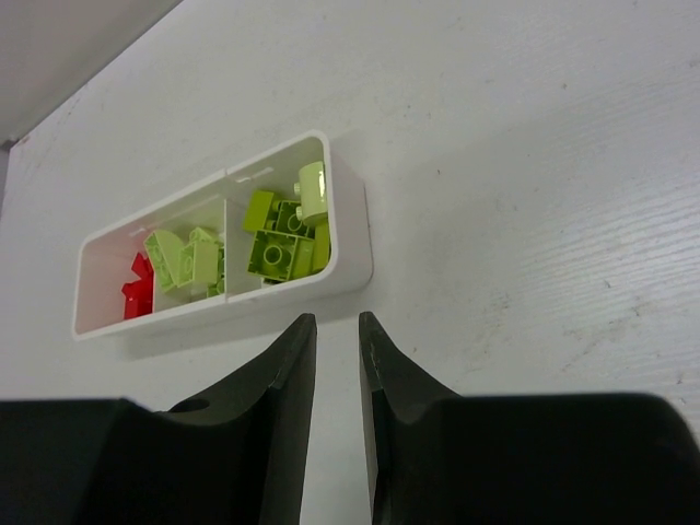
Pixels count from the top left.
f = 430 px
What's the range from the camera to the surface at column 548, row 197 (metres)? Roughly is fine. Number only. 0.24
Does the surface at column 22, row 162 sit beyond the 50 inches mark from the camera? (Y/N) N.
